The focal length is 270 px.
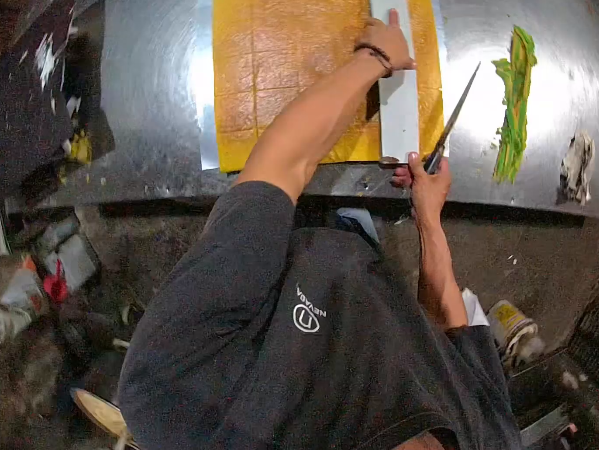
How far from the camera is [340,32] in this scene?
38.1 cm

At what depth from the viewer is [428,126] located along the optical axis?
1.400 ft

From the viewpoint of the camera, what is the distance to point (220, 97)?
41.9 cm

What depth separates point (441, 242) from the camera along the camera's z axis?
0.39 m

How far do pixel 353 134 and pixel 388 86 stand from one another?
0.11 metres

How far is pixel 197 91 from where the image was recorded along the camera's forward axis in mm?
433

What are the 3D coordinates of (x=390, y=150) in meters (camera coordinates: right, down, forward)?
(0.156, -0.131, 0.434)

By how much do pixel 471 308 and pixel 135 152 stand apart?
6.134 feet

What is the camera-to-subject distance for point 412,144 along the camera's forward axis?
1.410ft

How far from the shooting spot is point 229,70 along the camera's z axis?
40.3cm

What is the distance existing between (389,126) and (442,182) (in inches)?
5.22

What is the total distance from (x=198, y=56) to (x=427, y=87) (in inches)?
16.87

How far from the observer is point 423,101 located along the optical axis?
16.33 inches

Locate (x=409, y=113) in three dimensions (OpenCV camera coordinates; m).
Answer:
(0.188, -0.197, 0.412)

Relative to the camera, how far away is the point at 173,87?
429 mm

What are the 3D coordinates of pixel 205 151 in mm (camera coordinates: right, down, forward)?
(-180, -140, 474)
